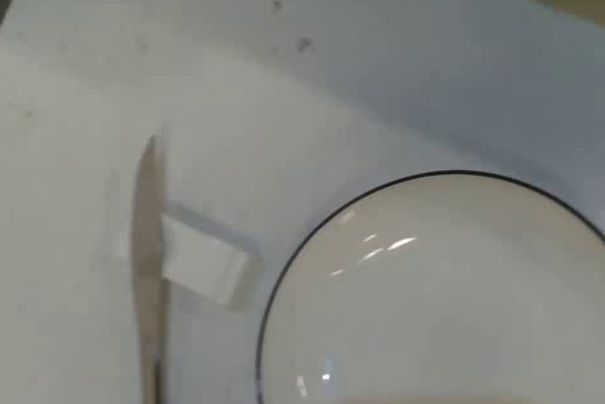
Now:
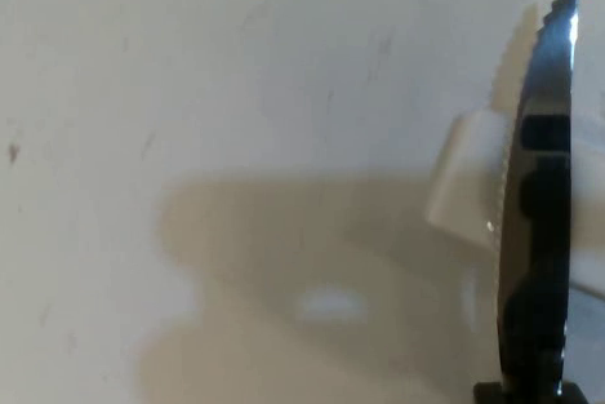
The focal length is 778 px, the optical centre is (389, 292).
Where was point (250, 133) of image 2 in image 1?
[43, 218]
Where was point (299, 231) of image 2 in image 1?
[59, 265]
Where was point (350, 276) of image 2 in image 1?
[79, 287]
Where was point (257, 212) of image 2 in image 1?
[41, 255]
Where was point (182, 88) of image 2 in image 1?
[16, 197]
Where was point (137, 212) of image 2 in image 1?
out of view
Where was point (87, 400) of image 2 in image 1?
out of view
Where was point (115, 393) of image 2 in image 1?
out of view
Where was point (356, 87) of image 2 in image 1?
[91, 198]
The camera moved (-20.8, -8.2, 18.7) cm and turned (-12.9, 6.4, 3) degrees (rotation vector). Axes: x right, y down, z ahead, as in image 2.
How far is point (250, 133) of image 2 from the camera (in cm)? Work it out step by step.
Match in image 1: (43, 218)
Lens distortion: small
Corrected for the turn = (43, 218) rotated by (12.9, -6.4, -3) degrees = (-96, 47)
Parallax in x = -96 − 250 = -346 px
Pixels from centre = -96 − 389 = -485 px
Depth = (focal length × move right − pixels from centre × move ahead) ÷ parallax = (778 × (-20.8) − (-485) × 18.7) ÷ (-346) = (-16182.4 − (-9069.5)) ÷ (-346) = -7112.9 ÷ (-346) = 20.6 cm
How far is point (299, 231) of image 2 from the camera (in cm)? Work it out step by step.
Match in image 1: (59, 265)
Lens distortion: small
Corrected for the turn = (59, 265) rotated by (12.9, -6.4, -3) degrees = (-68, 100)
Parallax in x = -68 − 299 = -367 px
Pixels from centre = -68 − 389 = -457 px
Depth = (focal length × move right − pixels from centre × move ahead) ÷ parallax = (778 × (-20.8) − (-457) × 18.7) ÷ (-367) = (-16182.4 − (-8545.9)) ÷ (-367) = -7636.5 ÷ (-367) = 20.8 cm
